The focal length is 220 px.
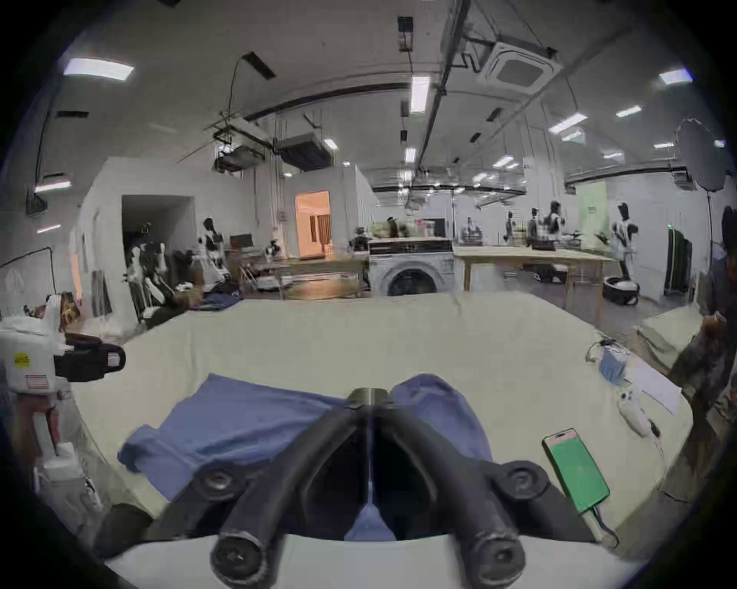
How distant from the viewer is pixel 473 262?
1.372 m

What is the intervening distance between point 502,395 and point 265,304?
3.729ft

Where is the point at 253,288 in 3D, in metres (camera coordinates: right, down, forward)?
(-2.462, -0.142, 4.253)

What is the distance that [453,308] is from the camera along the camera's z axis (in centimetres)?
86.6

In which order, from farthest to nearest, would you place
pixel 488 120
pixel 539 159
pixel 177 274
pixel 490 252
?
pixel 488 120, pixel 539 159, pixel 177 274, pixel 490 252

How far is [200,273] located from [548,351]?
5516 mm

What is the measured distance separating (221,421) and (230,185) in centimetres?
633.8

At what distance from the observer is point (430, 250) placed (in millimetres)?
1407

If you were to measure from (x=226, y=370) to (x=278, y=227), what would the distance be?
6177 mm

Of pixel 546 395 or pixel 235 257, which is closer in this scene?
pixel 546 395

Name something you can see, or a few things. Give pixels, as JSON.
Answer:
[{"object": "white controller", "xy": [633, 414]}, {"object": "person", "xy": [719, 310]}, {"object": "green phone", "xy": [577, 469]}]

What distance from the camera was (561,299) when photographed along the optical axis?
7.785ft

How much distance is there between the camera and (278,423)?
0.320m

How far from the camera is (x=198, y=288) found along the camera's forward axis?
2659 mm

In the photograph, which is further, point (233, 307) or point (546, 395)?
point (233, 307)

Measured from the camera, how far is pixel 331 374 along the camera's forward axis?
499 mm

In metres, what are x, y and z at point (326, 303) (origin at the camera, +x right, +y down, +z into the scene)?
(-0.212, 0.044, 1.087)

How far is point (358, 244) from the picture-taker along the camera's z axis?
2858 millimetres
